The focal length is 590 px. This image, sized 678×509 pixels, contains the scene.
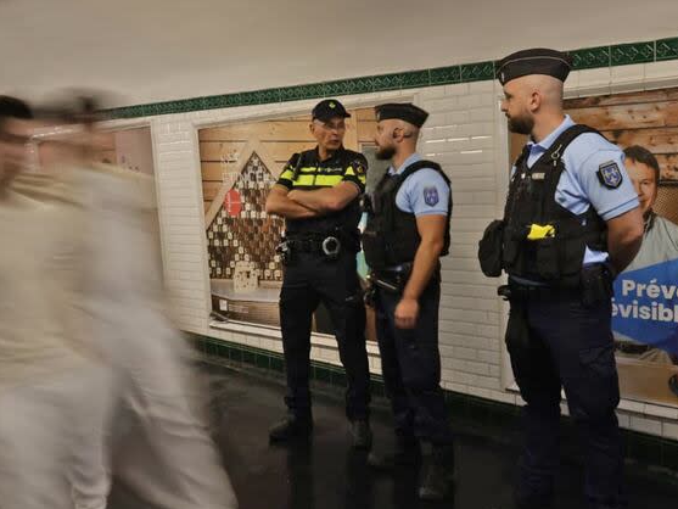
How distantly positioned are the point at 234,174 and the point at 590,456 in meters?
3.65

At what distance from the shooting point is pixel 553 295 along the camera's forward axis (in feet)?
7.49

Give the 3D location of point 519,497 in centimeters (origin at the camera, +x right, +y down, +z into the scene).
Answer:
(82, 110, 264)

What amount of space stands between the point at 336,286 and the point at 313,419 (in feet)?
3.52

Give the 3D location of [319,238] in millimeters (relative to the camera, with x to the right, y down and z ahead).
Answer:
(-111, -98, 3507)

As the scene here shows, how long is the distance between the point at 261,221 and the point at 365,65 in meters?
1.59

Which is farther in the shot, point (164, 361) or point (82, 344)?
point (164, 361)

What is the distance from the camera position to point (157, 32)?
15.2ft

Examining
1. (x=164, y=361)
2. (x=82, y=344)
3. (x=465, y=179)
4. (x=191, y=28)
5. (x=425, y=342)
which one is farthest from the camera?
(x=191, y=28)

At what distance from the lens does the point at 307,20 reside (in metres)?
3.94

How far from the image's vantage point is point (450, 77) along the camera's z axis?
141 inches

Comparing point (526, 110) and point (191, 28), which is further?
point (191, 28)

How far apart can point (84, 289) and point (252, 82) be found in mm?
2923

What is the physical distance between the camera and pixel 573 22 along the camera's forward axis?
9.96 ft

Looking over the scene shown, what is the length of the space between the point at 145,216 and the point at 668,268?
97.8 inches

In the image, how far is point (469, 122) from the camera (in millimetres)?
3524

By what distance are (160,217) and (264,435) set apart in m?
2.73

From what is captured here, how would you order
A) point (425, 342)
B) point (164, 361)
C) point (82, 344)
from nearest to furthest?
point (82, 344) < point (164, 361) < point (425, 342)

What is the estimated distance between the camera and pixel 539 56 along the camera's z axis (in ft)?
7.47

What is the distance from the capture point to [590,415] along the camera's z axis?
2.22 meters

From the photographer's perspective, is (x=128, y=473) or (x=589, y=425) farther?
(x=128, y=473)

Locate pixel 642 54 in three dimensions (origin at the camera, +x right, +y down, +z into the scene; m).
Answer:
(1.50, -0.99, 2.82)

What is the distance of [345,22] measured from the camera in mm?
3848
